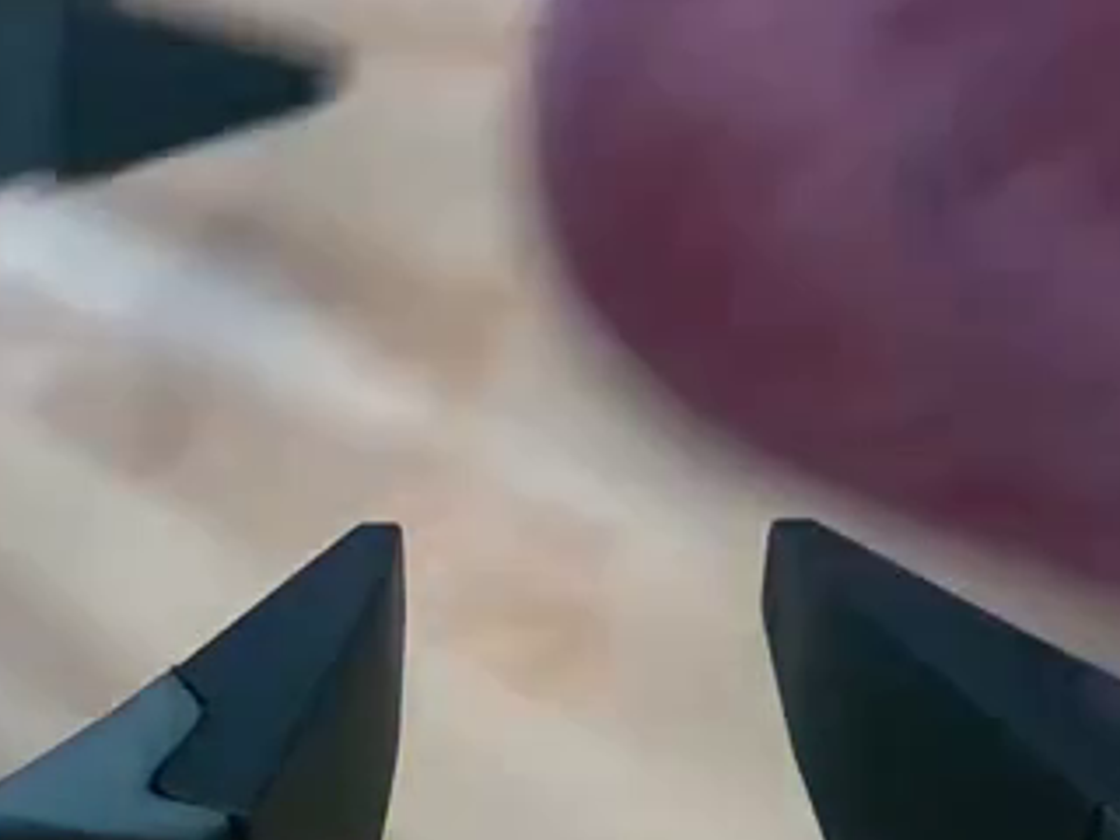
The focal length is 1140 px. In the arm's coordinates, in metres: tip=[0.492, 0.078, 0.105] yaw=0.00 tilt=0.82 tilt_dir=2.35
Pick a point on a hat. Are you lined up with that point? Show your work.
Hat: pixel (1100, 152)
Spot straight below the gripper: (949, 604)
Offset right in the image ~ 0.030 m
Offset up in the image ~ 0.075 m
Image right, in the arm's axes = (cos(yaw), sin(yaw)) = (cos(0.00), sin(0.00)) = (1.000, 0.000)
Image up, in the arm's axes = (-sin(yaw), cos(yaw)) = (0.000, 1.000)
Move = offset right * image right + offset up * image up = 0.030 * (1.000, 0.000) + 0.075 * (0.000, 1.000) = (0.030, 0.075) m
Goal = tip + move = (0.492, 0.078) + (0.030, 0.075) = (0.522, 0.153) m
Length of the move = sqrt(0.030**2 + 0.075**2) = 0.081 m
Lined up (within 0.02 m)? 0.081 >= 0.02, so no
